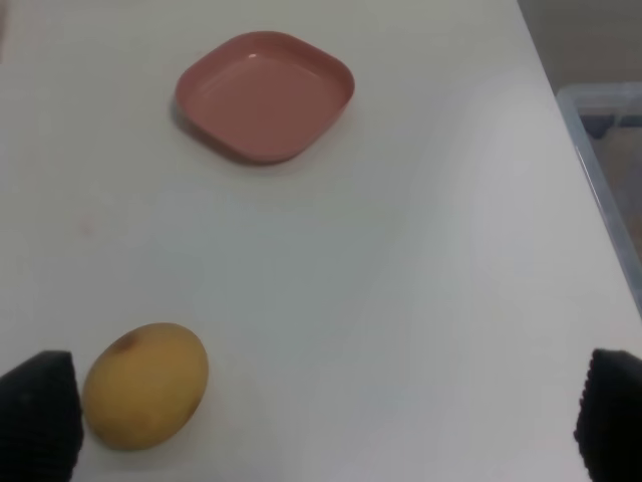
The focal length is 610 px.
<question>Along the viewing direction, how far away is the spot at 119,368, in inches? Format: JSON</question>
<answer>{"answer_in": 12.9}</answer>
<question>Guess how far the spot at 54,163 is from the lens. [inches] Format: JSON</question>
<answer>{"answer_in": 19.6}</answer>
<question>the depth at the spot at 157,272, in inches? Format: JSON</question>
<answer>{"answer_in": 17.2}</answer>
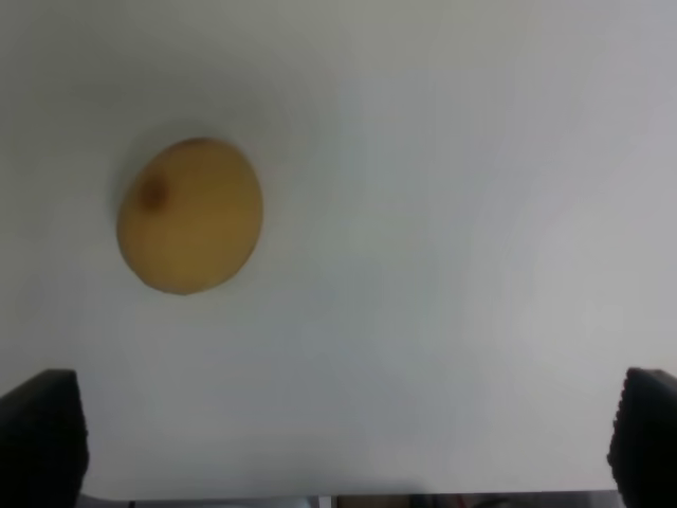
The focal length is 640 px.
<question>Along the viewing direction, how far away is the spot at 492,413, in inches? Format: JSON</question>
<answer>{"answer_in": 13.6}</answer>
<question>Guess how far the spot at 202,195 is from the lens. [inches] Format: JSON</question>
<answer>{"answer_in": 11.1}</answer>
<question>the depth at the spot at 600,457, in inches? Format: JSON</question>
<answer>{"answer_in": 13.6}</answer>
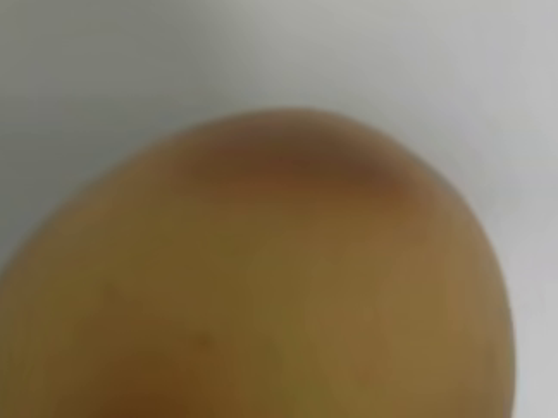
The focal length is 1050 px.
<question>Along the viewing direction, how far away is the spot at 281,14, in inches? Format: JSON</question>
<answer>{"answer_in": 6.7}</answer>
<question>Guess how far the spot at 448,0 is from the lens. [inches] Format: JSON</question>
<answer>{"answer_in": 6.7}</answer>
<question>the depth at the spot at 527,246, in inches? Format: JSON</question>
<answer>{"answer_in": 7.1}</answer>
